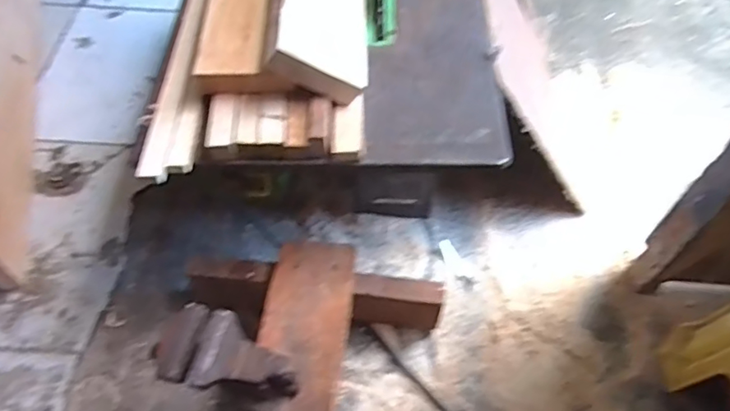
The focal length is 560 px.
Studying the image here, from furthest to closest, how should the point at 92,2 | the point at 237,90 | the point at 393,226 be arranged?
the point at 92,2, the point at 393,226, the point at 237,90

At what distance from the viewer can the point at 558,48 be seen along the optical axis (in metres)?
0.91

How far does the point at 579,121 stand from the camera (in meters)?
0.82

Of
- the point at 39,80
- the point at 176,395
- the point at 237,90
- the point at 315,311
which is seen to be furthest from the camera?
the point at 39,80

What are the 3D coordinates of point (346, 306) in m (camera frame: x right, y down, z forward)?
(-0.018, 0.099, 0.556)

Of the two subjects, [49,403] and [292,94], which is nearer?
[292,94]

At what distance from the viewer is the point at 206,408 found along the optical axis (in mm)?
605

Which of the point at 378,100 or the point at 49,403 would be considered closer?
the point at 378,100

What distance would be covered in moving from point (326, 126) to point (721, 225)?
384mm

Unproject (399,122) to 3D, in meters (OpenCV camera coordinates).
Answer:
(0.032, -0.076, 0.514)

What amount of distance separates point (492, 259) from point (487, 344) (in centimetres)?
11.1

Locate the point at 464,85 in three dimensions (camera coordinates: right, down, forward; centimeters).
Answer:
(9.6, -11.6, 53.8)

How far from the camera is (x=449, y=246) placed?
2.319ft

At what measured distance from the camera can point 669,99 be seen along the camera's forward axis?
32.96 inches

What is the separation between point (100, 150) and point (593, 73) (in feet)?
2.46

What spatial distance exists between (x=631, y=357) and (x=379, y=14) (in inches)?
18.58

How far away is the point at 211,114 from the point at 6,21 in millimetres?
503

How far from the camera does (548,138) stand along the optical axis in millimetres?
798

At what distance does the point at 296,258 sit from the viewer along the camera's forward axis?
0.58 metres

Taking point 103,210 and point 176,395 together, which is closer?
point 176,395

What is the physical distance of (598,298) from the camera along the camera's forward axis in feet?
2.21

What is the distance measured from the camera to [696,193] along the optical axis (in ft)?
1.82

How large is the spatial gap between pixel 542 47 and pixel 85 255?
2.412 feet
